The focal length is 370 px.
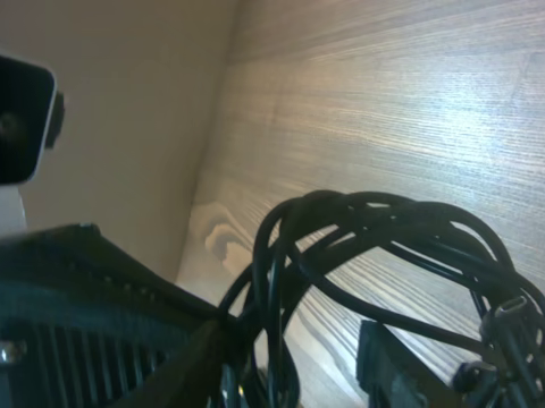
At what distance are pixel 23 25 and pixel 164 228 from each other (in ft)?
1.429

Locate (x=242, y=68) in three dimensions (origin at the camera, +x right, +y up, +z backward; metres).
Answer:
(-0.057, 0.263, -0.718)

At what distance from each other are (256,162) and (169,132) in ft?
0.807

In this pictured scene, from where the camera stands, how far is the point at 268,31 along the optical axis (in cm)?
65.0

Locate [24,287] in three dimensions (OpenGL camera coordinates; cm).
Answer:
(-6.3, -2.1, -9.7)

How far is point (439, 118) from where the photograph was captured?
0.343m

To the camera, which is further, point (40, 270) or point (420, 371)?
point (40, 270)

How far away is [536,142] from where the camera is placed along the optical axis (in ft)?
0.884

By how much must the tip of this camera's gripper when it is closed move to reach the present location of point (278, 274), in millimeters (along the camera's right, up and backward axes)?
(-4, 15, -9)

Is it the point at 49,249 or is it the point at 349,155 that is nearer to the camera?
the point at 49,249

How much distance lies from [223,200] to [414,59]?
17.45 inches

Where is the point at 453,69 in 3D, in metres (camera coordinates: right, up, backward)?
(0.172, 0.128, -0.337)

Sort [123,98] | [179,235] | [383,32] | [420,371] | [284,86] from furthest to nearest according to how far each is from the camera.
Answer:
[179,235] → [123,98] → [284,86] → [383,32] → [420,371]

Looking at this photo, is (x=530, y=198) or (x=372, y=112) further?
(x=372, y=112)

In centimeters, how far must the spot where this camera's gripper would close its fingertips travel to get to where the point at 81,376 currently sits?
5.9

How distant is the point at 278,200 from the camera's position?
55.7 cm

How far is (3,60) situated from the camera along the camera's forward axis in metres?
0.113

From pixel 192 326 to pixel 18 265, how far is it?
51mm

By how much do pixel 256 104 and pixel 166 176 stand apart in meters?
0.266

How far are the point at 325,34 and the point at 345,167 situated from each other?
0.205 meters

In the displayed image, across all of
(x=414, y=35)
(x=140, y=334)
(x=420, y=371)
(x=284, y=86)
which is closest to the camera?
(x=420, y=371)

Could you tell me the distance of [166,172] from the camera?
31.21 inches

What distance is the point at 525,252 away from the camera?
0.267 meters

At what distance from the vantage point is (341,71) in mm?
473

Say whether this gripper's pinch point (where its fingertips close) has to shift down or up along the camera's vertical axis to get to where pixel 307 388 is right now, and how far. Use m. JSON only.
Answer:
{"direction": "down", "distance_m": 0.194}

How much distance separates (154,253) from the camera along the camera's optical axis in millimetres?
834

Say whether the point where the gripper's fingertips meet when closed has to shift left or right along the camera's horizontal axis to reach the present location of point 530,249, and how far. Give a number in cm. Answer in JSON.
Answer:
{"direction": "right", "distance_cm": 18.9}
